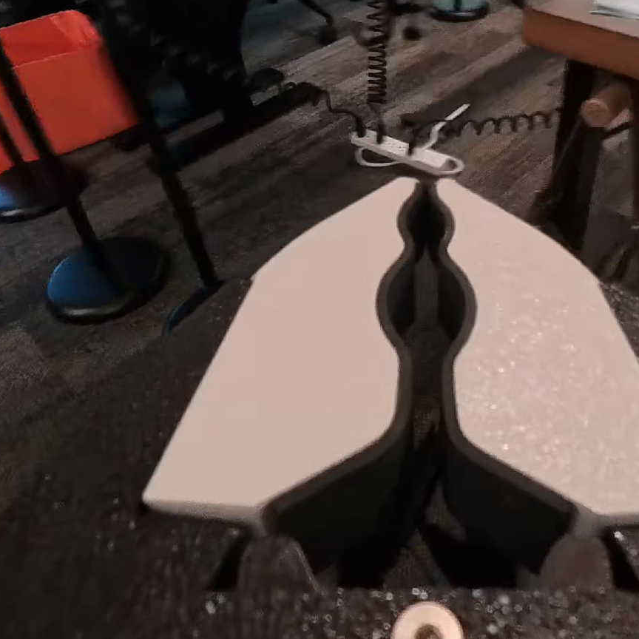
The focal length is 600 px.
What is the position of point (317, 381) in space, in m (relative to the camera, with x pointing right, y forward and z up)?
(0.001, 0.081, -0.007)

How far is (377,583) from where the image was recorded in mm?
862

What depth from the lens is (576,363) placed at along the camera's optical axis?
7.8 centimetres

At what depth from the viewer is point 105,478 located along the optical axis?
0.07m

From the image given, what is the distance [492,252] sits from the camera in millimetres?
98

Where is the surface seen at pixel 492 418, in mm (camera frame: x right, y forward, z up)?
(22, 74, -12)

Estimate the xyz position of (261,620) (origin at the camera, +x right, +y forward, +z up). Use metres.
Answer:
(-0.004, 0.057, -0.025)

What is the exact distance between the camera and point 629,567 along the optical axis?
0.193 feet

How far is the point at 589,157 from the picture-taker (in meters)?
0.66

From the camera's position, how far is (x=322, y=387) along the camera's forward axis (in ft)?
0.26

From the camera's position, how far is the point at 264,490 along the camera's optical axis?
0.07 metres

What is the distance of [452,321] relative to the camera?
10.2cm
